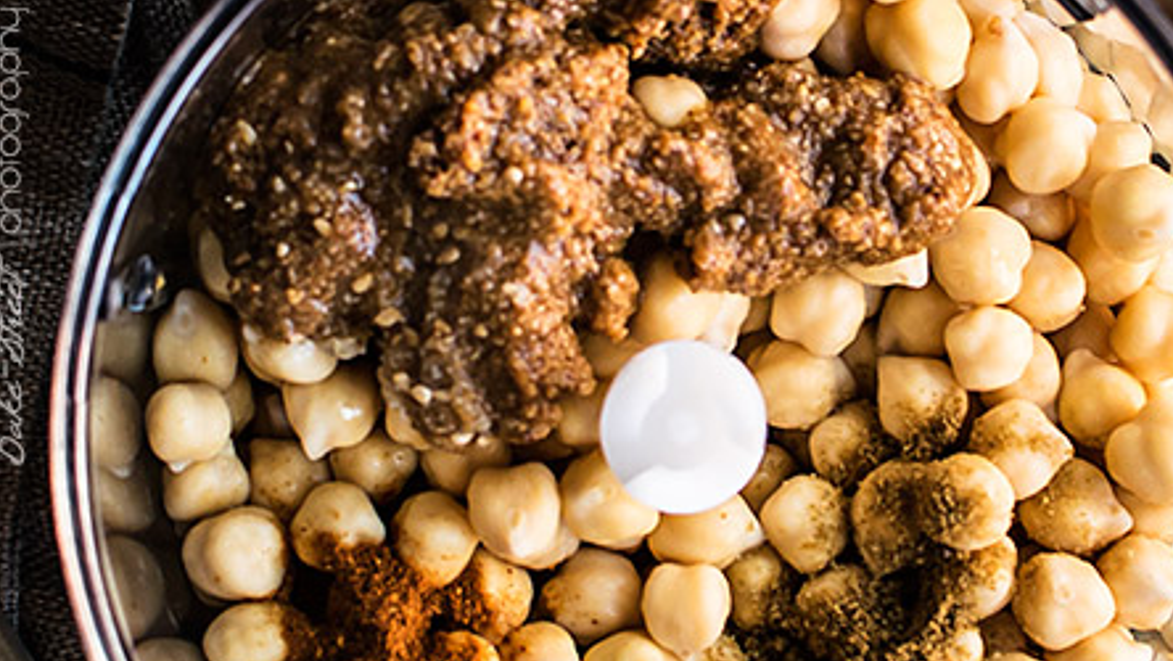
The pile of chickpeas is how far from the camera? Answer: 39.2 centimeters
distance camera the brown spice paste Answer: 37.0 centimeters
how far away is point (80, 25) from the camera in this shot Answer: 42.0 centimeters
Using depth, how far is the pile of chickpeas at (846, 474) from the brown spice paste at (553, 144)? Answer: 5.1 centimeters
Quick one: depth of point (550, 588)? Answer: 38.8 centimeters
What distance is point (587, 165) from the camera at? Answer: 37.2 centimeters
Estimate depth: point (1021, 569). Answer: 39.0 centimeters
